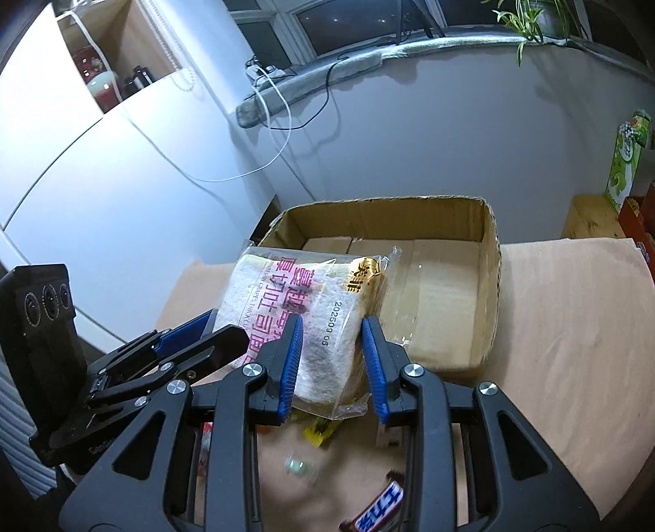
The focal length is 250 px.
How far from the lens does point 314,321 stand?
5.07 inches

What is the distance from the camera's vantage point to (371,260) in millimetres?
129

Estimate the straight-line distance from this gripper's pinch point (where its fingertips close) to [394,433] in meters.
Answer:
0.135

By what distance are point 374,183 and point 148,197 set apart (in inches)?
23.04

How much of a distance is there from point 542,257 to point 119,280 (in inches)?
26.39

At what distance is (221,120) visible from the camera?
23.67 inches

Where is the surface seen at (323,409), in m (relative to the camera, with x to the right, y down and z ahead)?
(-0.003, 0.080, 0.118)

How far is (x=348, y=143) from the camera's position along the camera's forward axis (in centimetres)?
61.3

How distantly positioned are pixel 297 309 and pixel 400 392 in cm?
7.7

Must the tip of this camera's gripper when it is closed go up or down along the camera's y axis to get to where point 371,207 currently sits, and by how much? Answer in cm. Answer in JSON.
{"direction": "up", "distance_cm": 9.6}

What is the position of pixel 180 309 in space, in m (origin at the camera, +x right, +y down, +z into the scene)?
(-0.282, 0.096, 0.413)

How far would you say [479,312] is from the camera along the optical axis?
0.657 ft

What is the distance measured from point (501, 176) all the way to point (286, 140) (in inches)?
23.72

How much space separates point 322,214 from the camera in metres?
0.326

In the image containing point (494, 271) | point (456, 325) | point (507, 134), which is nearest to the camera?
point (494, 271)

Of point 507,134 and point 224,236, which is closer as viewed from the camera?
point 507,134

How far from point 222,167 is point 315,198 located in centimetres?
31.0

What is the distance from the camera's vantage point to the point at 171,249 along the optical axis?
1.585ft

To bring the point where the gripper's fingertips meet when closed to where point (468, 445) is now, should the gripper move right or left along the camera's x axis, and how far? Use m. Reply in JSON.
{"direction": "right", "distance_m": 0.043}

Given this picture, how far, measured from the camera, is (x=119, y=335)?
13.81 inches

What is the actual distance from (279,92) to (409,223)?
502 millimetres

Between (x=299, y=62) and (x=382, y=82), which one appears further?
(x=299, y=62)

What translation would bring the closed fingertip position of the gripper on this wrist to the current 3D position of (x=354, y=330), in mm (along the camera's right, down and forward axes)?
(11, -1, -9)

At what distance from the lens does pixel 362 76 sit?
0.459 metres

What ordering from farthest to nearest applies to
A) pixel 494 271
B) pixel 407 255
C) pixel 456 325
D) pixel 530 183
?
pixel 530 183, pixel 407 255, pixel 456 325, pixel 494 271

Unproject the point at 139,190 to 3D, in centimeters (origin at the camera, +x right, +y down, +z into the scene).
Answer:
(-39.9, -14.3, 40.6)

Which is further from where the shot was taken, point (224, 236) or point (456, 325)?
point (224, 236)
